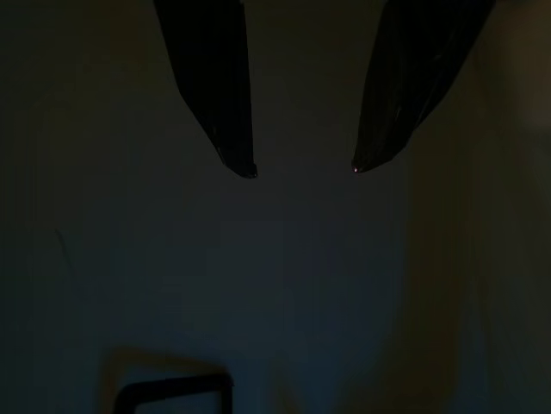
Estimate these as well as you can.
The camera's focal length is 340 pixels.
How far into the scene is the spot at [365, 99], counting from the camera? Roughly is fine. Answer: 0.10 meters
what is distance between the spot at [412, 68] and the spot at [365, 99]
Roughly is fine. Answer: 0.02 meters
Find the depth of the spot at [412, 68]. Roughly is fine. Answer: 0.07 meters
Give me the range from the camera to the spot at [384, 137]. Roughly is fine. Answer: 0.09 meters
